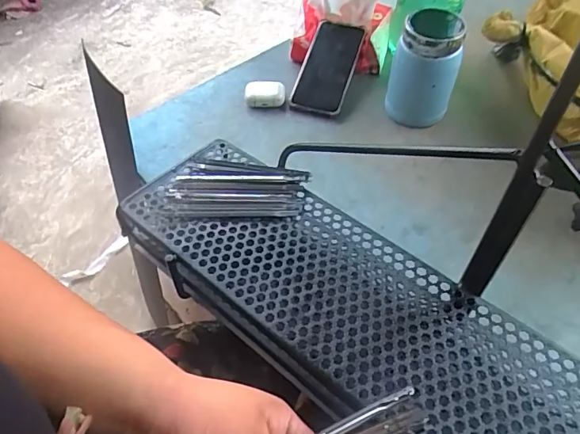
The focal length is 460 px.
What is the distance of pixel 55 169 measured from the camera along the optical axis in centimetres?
121.3

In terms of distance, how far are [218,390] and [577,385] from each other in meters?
0.267

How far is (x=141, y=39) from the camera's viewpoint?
1519 millimetres

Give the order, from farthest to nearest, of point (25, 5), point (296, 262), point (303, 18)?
point (25, 5), point (303, 18), point (296, 262)

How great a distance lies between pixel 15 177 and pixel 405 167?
1.059 metres

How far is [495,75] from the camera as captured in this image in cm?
76.1

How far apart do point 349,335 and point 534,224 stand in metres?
0.302

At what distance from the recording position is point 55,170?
3.976 ft

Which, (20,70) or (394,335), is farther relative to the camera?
(20,70)

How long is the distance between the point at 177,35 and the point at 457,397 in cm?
145.6

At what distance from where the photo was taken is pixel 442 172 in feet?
1.924

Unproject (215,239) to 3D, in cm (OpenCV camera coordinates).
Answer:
(-7.1, 2.1, 43.2)

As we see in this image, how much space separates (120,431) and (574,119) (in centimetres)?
62.7

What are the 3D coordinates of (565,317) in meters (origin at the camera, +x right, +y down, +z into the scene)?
(0.282, 0.103, 0.467)

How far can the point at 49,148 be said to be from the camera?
48.90 inches

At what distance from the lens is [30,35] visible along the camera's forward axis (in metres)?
1.507

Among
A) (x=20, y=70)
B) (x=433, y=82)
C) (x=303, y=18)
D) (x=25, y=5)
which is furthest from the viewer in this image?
(x=25, y=5)

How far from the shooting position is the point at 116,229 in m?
1.096

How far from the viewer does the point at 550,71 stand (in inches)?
24.09

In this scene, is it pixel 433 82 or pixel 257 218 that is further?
pixel 433 82

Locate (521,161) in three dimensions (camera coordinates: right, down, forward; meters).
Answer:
(0.147, -0.036, 0.290)

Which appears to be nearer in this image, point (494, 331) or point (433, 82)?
point (494, 331)
